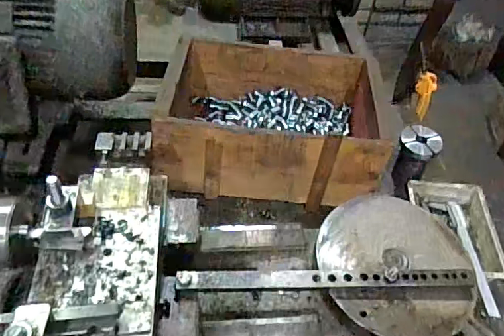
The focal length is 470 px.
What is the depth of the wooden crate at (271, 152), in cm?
81.4
